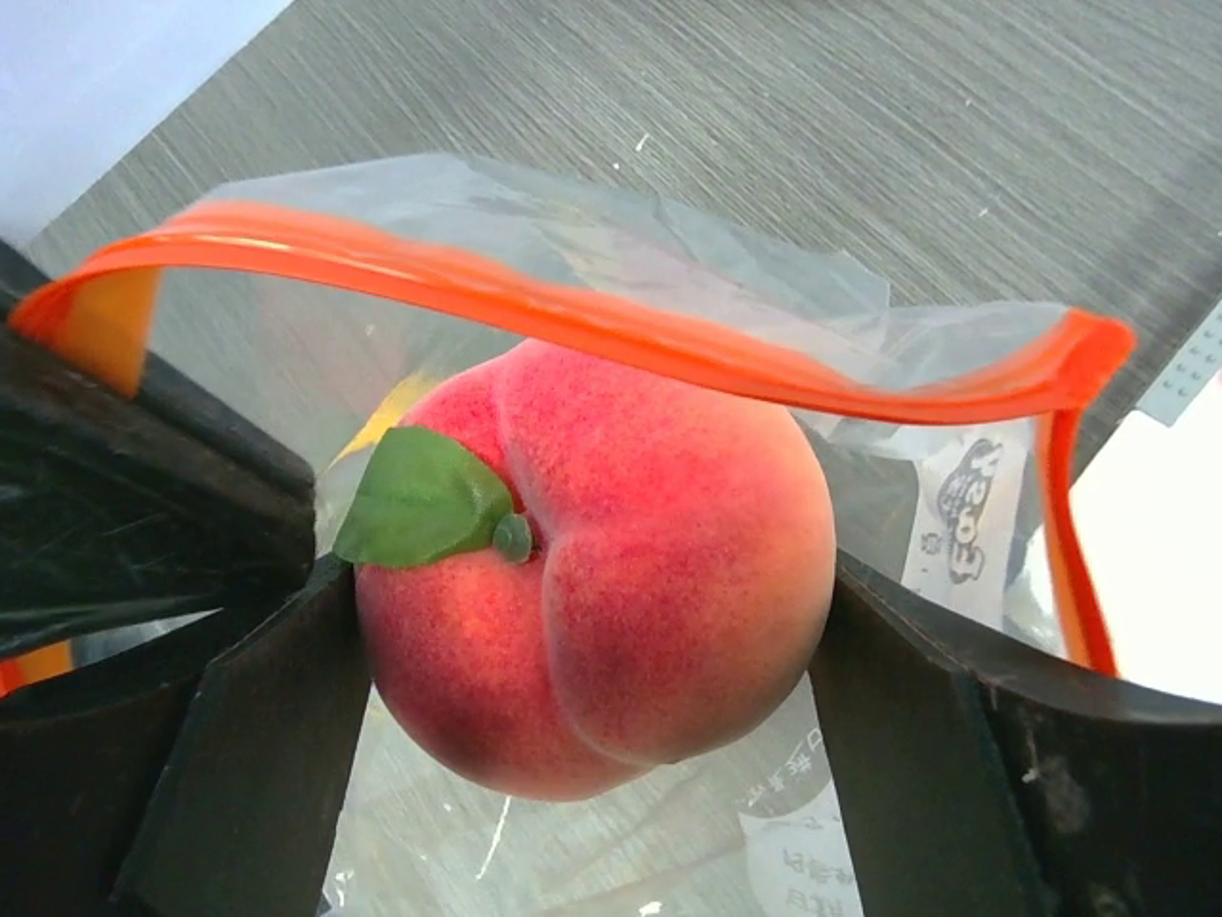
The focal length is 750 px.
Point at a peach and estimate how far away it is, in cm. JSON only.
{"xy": [659, 619], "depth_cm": 9.6}
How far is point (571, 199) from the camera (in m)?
0.37
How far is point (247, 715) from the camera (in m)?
0.09
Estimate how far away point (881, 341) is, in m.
0.32
